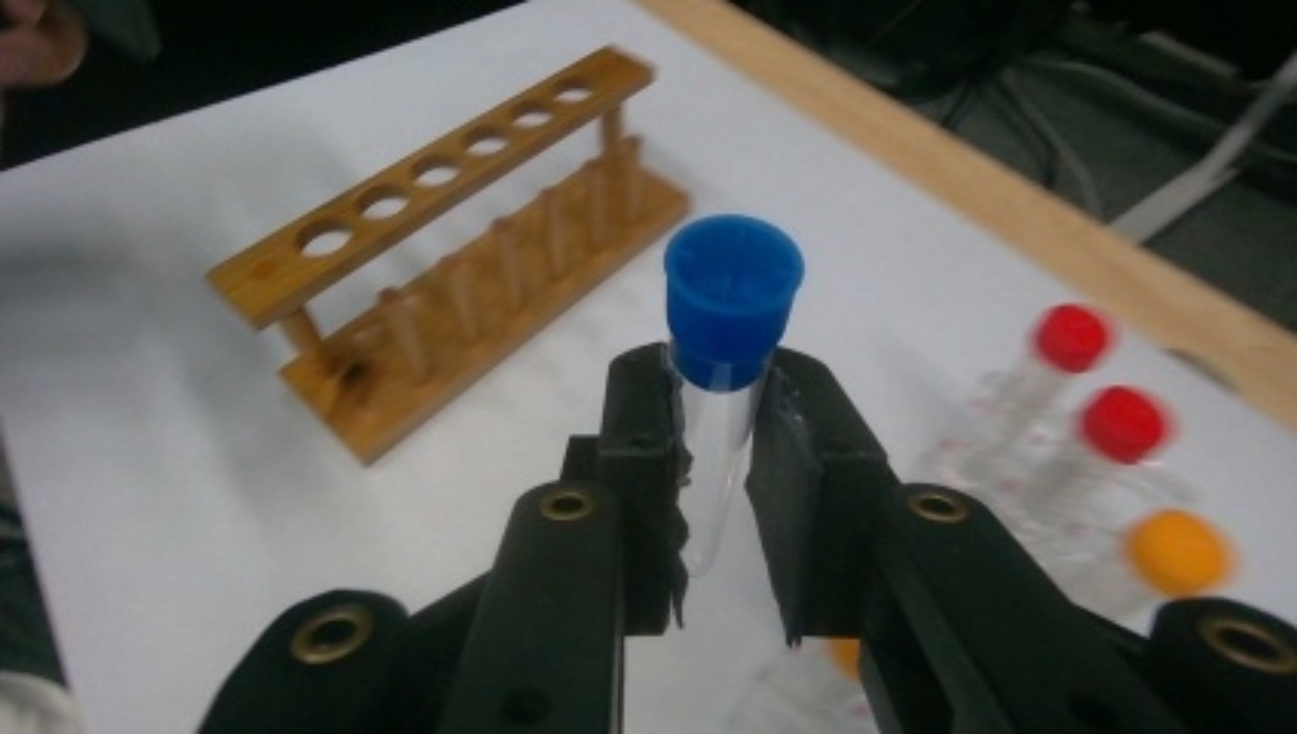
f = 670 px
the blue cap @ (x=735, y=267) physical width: 1.3 centimeters
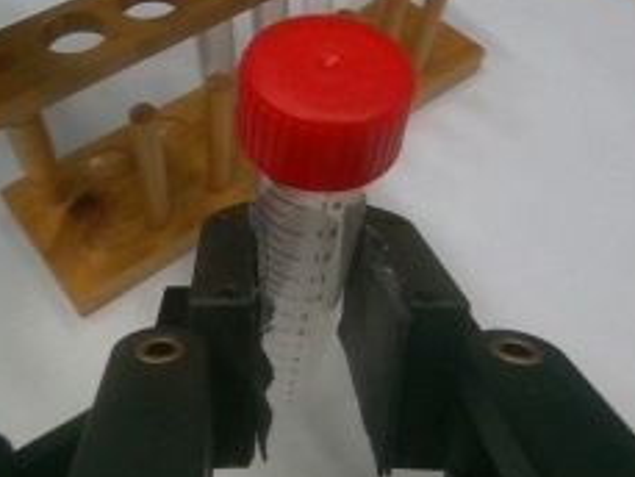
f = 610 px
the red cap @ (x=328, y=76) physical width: 1.6 centimeters
